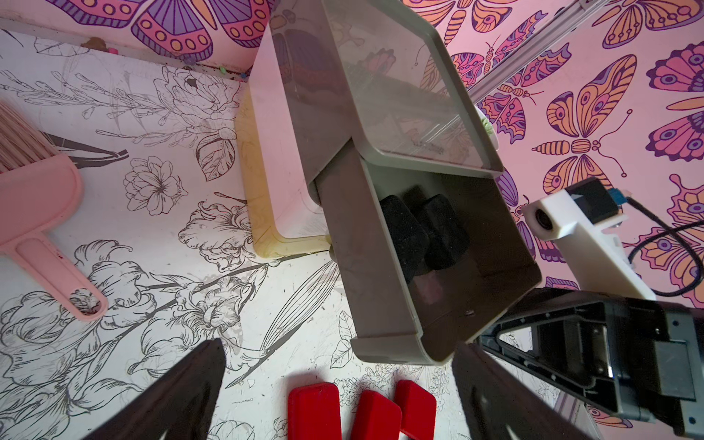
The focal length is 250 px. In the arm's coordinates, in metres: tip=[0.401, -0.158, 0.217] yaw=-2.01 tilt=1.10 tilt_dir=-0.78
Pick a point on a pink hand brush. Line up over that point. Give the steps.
Pink hand brush: at (50, 167)
Going straight down, the gripper lands at: (228, 364)
Error right in the image ≈ -0.184 m
Error up in the image ≈ 0.140 m
Image right, in the arm's axes = (cos(yaw), sin(yaw)) = (cos(-2.01), sin(-2.01)) = (-0.425, -0.905)
Image up, in the arm's axes = (-sin(yaw), cos(yaw)) = (0.905, -0.425)
Move = error right * image right + error up * image up = -0.184 * (-0.425, -0.905) + 0.140 * (0.905, -0.425) = (0.205, 0.107) m
Target = tip + move = (0.401, -0.158) + (0.205, 0.107) = (0.606, -0.051) m
Length of the move = sqrt(0.205^2 + 0.107^2) = 0.231 m
Already lined up (within 0.02 m)? 0.231 >= 0.02, so no
